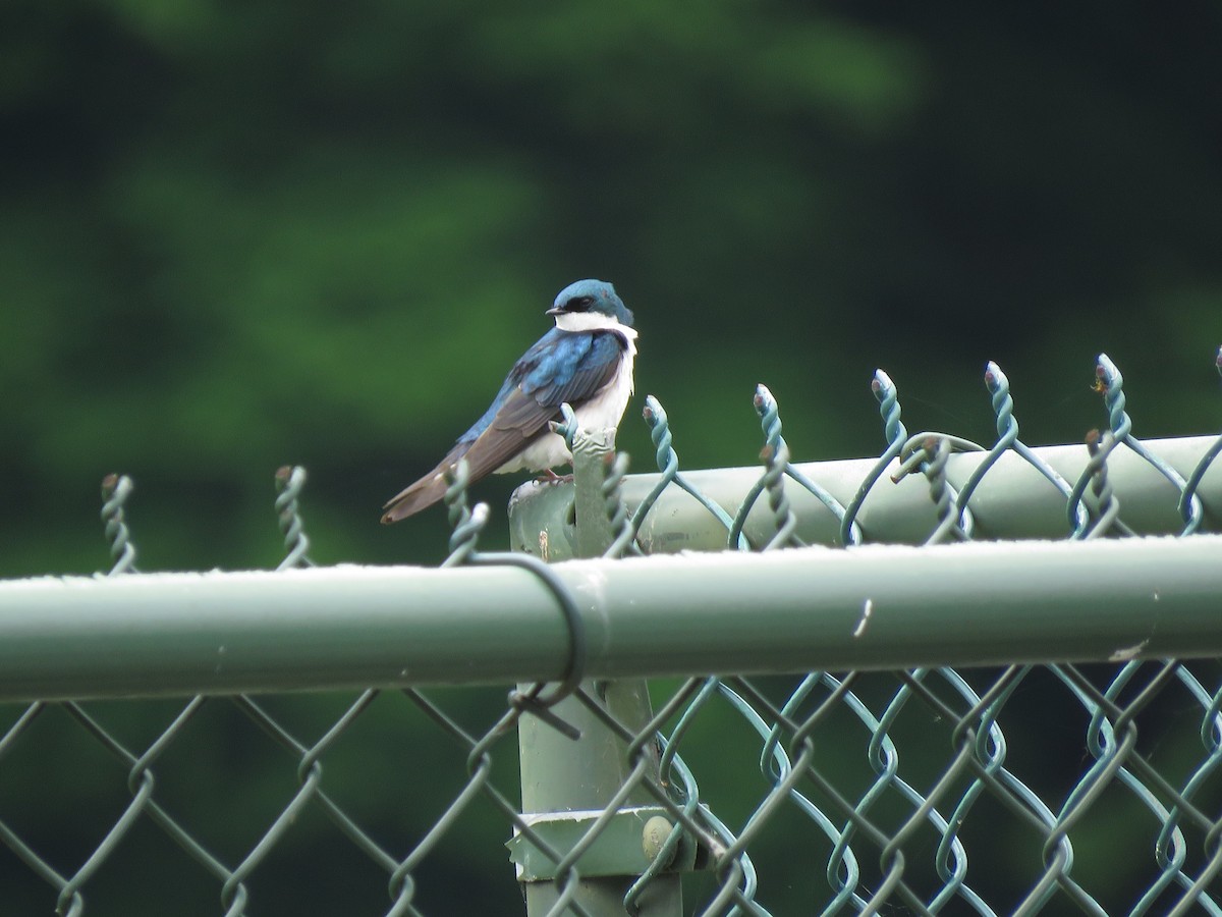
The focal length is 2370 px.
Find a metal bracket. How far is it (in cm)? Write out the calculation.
Location: (605, 848)
Edges: (505, 845), (692, 843)
Size in pixels = √((692 - 505)² + (845 - 843)²) = 187 px
Real size ≈ 7.5 cm
Distance = focal length × real size / size in pixels = 2370 × 7.5 / 187 = 95.1 cm
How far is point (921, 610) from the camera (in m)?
0.85
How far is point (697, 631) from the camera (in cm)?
84.1
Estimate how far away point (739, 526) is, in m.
0.94
